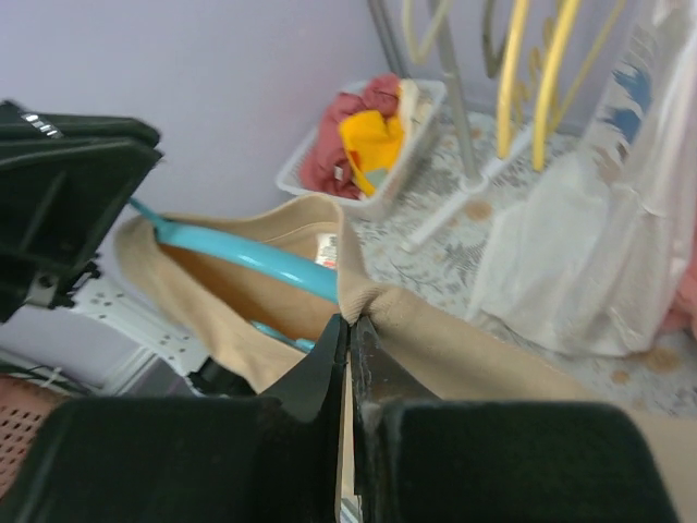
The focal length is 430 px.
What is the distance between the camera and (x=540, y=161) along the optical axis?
357 millimetres

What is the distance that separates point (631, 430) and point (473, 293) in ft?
2.28

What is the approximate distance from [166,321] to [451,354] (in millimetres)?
559

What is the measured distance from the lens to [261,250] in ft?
0.58

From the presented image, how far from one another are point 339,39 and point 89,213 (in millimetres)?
899

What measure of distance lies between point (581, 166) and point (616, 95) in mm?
162

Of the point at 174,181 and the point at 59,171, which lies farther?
the point at 174,181

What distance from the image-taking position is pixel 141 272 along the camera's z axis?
0.683 feet

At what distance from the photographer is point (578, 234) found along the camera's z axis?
2.180 ft

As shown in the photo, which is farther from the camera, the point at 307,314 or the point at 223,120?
the point at 223,120

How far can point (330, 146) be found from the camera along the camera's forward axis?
0.89 metres

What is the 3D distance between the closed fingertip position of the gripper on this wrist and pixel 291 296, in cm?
5.9

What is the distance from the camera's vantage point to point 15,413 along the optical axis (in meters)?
0.79

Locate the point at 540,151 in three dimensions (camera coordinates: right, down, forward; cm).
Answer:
(15.6, -9.5, 35.1)

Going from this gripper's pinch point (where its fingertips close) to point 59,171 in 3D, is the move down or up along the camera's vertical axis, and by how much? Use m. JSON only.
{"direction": "up", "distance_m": 0.055}

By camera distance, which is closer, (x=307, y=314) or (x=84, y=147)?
(x=84, y=147)

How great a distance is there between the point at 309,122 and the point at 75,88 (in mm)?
466

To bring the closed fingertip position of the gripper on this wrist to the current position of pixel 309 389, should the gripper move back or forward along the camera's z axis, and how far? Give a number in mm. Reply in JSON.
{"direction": "back", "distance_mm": 66}

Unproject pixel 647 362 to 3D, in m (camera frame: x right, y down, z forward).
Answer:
(0.389, 0.126, 0.555)

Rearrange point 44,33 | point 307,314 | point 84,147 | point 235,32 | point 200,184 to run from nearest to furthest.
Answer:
point 84,147, point 307,314, point 44,33, point 235,32, point 200,184

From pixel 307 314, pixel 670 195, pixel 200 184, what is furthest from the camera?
pixel 200 184

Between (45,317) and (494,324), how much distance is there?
797 mm

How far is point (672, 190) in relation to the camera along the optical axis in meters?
0.30

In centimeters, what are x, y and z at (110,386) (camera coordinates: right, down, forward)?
(-51.5, 25.5, 90.0)

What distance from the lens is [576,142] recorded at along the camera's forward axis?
0.80m

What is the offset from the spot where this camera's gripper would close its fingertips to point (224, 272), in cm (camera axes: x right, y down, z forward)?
(-6.0, -1.5, 5.5)

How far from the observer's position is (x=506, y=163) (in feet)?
2.69
